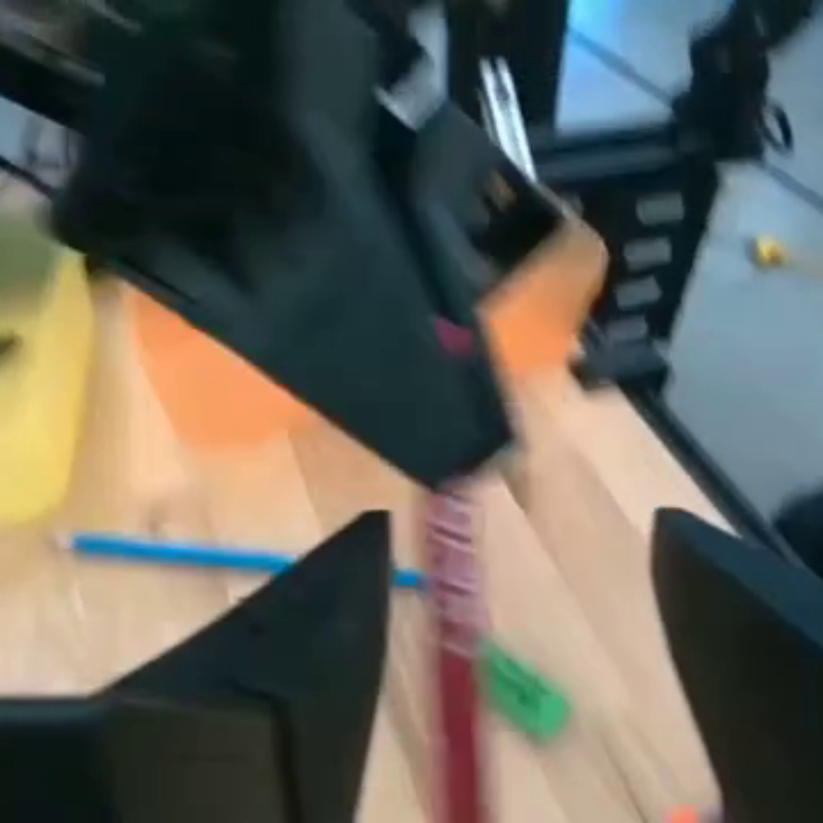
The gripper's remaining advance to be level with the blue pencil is 0.20 metres.
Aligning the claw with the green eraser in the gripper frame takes 0.02 metres to the right and 0.15 metres down.
